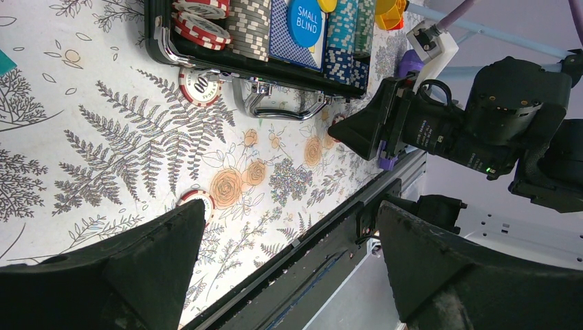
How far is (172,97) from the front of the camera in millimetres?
235

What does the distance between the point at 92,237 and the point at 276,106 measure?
21.1 cm

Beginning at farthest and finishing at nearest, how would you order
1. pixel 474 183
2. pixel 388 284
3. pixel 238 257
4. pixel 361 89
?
pixel 474 183, pixel 388 284, pixel 361 89, pixel 238 257

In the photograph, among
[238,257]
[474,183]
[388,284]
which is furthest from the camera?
[474,183]

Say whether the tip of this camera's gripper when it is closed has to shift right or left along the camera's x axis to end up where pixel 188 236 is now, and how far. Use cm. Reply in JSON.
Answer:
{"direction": "left", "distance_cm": 4.2}

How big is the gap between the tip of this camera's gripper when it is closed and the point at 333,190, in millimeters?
314

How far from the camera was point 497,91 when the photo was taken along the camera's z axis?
0.246 metres

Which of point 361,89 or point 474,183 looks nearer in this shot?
point 361,89

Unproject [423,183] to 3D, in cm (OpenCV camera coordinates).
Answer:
(38.3, 4.4, 86.2)

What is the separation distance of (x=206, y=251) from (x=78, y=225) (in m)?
0.116

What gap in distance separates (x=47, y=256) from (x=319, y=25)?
304 mm

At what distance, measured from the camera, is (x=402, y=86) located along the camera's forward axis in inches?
12.92

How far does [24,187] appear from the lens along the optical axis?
17.3 cm

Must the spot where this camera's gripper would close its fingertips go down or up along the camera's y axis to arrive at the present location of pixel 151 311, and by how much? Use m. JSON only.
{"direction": "down", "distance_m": 0.027}

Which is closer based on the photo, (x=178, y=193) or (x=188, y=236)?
(x=188, y=236)

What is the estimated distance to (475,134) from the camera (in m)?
0.291

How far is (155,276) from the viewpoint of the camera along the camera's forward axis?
0.096 m

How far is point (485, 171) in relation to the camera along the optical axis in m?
0.313

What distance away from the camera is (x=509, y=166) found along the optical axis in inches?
11.79

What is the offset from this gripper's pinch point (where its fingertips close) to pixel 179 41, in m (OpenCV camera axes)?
(-0.074, -0.104, 0.048)

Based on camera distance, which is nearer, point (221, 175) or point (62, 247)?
point (62, 247)

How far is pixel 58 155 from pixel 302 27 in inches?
9.16

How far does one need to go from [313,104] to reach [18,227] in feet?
0.931

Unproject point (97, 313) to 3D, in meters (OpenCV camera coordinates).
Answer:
(-0.046, 0.034, 0.068)

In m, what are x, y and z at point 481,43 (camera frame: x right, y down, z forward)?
(0.423, -0.279, 0.655)

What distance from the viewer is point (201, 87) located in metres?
0.252

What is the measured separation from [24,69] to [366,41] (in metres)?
0.336
